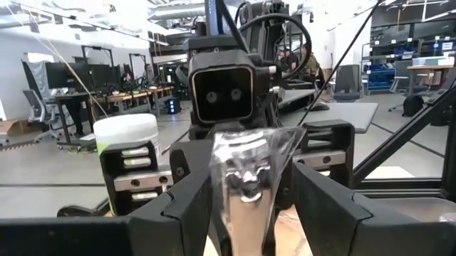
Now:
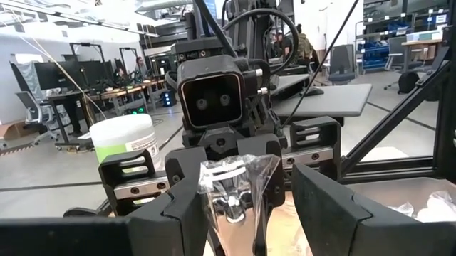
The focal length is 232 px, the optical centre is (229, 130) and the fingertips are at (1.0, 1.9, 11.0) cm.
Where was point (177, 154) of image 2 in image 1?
[183, 145]
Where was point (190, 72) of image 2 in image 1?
[203, 63]
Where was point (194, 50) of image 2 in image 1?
[208, 46]
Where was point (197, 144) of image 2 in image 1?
[204, 138]
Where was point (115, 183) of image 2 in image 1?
[115, 174]
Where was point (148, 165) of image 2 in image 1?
[151, 156]
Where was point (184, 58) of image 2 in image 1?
[196, 54]
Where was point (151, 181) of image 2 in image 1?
[153, 174]
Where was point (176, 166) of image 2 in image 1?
[181, 159]
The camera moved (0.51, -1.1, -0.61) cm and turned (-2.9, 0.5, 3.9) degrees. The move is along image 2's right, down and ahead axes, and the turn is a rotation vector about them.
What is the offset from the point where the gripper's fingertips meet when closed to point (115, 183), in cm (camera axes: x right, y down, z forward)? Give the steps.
Match in image 1: (115, 174)
Lens distortion: small
Without the rotation = (115, 174) rotated by (2.9, -0.5, -3.9) degrees = (116, 170)
Shift in y = 170 - 183 = -13 px
Pixels from centre = 170 - 130 = 40 px
Depth = (focal length × move down - pixels from centre × move ahead) / shift = (232 × (-1.1) - 40 × (-0.61)) / (-13) = (-255.2 - (-24.4)) / (-13) = -230.8 / (-13) = 17.8 cm
Right of the camera ≈ -8.9 cm
Down from the camera ≈ 4.2 cm
From the fingertips = (right, down, depth) - fingertips = (-8.9, 4.2, 17.8) - (1.0, 1.9, 11.0) = (-9.9, 2.3, 6.8) cm
Between the fingers? no
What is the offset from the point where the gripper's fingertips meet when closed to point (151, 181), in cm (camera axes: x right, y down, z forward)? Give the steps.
Match in image 1: (153, 174)
Lens distortion: small
Without the rotation = (153, 174) rotated by (2.9, -0.5, -3.9) degrees = (154, 167)
Shift in y = 167 - 181 = -14 px
Pixels from centre = 167 - 130 = 37 px
Depth = (focal length × move down - pixels from centre × move ahead) / shift = (232 × (-1.1) - 37 × (-0.61)) / (-14) = (-255.2 - (-22.57)) / (-14) = -232.63 / (-14) = 16.6 cm
Right of the camera = (x - centre x) × depth / focal length = (151 - 229) × 16.6 / 232 = -5.6 cm
Down from the camera = (y - centre y) × depth / focal length = (181 - 130) × 16.6 / 232 = 3.6 cm
From the fingertips = (right, down, depth) - fingertips = (-5.6, 3.6, 16.6) - (1.0, 1.9, 11.0) = (-6.6, 1.7, 5.6) cm
Between the fingers? no
